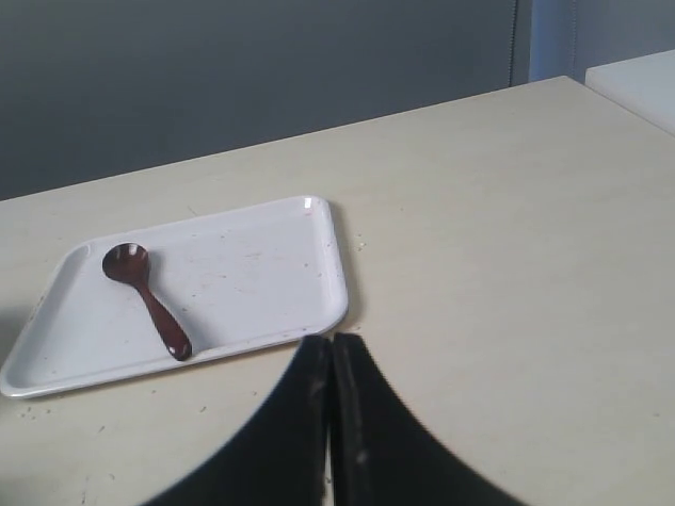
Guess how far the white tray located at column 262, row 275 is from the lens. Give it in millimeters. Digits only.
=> 435
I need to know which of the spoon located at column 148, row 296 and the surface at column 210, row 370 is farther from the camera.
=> spoon located at column 148, row 296
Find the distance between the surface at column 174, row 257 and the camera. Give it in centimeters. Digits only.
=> 48.1
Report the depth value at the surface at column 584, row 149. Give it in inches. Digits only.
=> 19.4
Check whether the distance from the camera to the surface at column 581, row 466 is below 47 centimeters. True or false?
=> true
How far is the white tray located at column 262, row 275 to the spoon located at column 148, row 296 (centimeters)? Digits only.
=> 9.1
